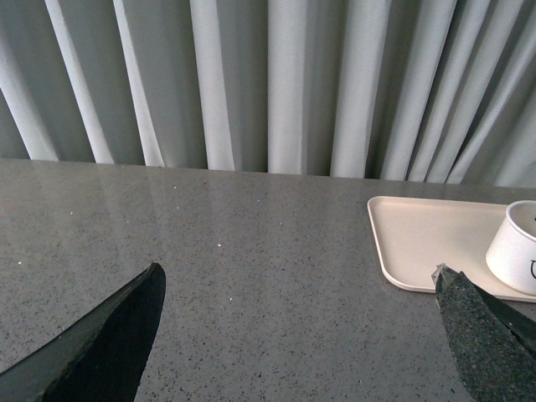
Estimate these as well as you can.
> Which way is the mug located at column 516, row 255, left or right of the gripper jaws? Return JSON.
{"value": "right"}
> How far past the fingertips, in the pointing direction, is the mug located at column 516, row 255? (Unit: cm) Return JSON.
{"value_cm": 23.0}
